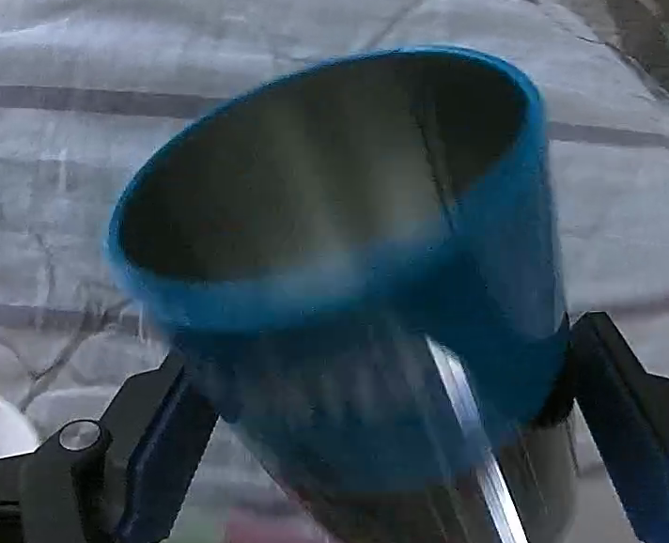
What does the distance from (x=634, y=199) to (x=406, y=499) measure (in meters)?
0.17

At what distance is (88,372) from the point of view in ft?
0.55

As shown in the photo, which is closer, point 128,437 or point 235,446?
point 128,437

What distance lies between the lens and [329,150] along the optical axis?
0.11 m

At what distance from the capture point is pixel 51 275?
166 mm

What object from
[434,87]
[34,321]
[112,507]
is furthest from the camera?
[34,321]

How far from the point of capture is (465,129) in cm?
10.3

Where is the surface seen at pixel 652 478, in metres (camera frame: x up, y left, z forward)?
(-0.032, -0.045, 0.072)

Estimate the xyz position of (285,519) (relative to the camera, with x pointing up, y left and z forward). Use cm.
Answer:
(-8.0, 1.7, 17.4)

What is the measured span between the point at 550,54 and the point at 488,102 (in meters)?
0.13

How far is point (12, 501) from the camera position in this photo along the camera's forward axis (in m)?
0.07

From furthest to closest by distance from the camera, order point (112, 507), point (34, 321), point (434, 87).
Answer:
point (34, 321)
point (434, 87)
point (112, 507)

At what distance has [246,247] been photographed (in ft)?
0.38

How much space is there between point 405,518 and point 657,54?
29.57 inches

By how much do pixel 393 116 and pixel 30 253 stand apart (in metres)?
0.12

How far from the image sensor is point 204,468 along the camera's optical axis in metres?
0.17

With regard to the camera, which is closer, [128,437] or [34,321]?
[128,437]

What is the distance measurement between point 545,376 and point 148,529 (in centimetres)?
6.5

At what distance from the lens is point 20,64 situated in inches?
6.45

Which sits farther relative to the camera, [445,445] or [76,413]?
[76,413]

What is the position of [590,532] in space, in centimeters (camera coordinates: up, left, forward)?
(-10.7, -9.6, 19.7)

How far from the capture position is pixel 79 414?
16.6 cm
